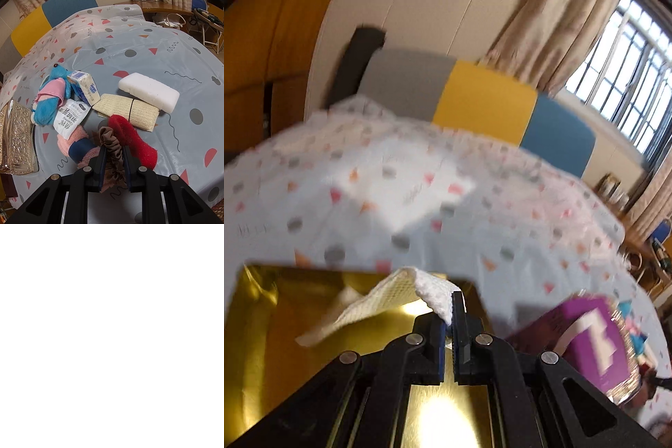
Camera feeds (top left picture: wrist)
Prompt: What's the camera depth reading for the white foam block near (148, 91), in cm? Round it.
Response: 15

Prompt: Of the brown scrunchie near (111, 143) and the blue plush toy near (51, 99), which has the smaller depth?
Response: brown scrunchie

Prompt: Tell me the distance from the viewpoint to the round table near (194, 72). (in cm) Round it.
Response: 18

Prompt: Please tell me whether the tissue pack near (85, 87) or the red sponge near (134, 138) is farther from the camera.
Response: tissue pack

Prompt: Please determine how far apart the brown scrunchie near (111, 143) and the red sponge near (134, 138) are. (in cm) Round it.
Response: 3

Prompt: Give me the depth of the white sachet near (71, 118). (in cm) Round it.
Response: 17

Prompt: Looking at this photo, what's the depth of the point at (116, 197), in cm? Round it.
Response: 13

